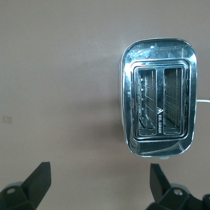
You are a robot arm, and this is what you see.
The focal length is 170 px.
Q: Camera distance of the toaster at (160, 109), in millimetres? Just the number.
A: 349
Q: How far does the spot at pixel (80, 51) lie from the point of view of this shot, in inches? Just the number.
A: 20.1
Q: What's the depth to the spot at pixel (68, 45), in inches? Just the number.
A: 20.1
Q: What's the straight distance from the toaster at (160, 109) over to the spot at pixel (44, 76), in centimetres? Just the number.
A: 36.4
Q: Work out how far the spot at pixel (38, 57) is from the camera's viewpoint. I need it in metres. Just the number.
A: 0.520
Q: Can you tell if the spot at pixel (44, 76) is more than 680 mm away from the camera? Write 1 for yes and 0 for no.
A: 0
